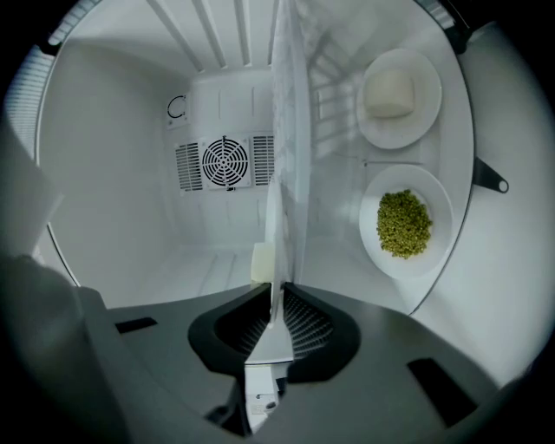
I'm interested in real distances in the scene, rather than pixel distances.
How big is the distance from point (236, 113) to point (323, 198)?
0.229 meters

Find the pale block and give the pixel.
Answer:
[259,261]

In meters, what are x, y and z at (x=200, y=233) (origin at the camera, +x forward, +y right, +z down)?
(0.253, -0.164, 0.027)

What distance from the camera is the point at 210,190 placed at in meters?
0.226

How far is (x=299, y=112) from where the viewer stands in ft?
0.226

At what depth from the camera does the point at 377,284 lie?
16.4 centimetres

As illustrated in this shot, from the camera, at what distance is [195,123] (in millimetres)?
179

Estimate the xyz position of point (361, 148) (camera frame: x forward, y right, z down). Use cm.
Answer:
(21.2, 16.2, -14.1)

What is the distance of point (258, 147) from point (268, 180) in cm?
6.0

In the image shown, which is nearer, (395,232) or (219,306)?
(219,306)

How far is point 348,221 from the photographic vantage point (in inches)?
11.02

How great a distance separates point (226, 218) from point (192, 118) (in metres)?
0.202

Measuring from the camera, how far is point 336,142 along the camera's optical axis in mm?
221

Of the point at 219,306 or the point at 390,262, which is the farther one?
the point at 390,262

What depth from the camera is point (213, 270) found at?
0.207m

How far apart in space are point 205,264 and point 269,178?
0.655ft

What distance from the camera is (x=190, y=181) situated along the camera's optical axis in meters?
0.216

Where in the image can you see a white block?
(391, 94)

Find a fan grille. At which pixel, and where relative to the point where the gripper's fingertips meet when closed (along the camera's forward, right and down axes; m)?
(226, 161), offset (0.098, -0.081, -0.154)
